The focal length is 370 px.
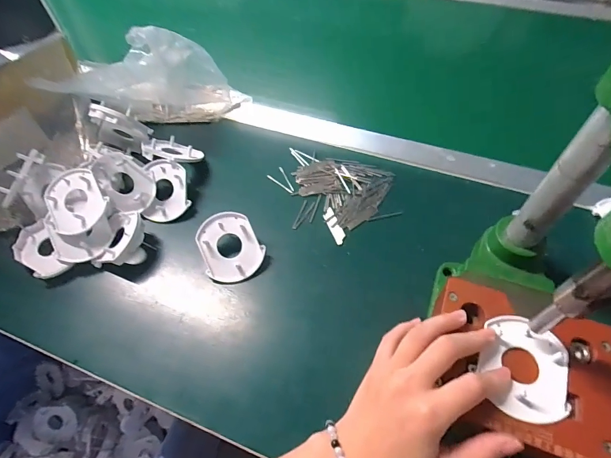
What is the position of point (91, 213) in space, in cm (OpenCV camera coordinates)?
(-22.7, -1.7, 39.2)

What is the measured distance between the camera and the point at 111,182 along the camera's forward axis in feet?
1.38

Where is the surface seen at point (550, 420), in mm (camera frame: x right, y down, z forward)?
(159, 124, 244)

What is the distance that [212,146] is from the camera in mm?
496

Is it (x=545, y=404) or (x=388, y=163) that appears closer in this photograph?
(x=545, y=404)

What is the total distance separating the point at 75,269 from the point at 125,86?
0.22m

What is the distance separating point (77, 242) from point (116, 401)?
1.277ft

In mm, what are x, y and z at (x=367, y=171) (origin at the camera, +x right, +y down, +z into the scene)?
(75, -69, 454)

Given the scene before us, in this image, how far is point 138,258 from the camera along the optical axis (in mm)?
409

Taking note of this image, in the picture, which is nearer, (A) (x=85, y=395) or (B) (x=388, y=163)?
(B) (x=388, y=163)

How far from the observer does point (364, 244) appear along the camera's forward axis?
1.319ft

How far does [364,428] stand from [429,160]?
0.33 metres

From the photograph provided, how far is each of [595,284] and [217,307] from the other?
29.5 cm

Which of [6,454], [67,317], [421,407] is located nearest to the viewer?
[421,407]

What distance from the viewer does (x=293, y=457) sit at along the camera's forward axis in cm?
26.3

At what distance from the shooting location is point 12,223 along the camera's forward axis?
42.6 cm

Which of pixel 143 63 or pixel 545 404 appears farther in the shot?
pixel 143 63

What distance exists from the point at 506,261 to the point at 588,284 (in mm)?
154

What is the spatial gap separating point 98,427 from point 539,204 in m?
0.72

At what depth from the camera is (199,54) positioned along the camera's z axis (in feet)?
1.64

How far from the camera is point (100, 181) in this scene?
1.327 ft

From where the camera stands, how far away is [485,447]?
23.4 cm

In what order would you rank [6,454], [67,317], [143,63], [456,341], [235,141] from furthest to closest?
1. [6,454]
2. [235,141]
3. [143,63]
4. [67,317]
5. [456,341]
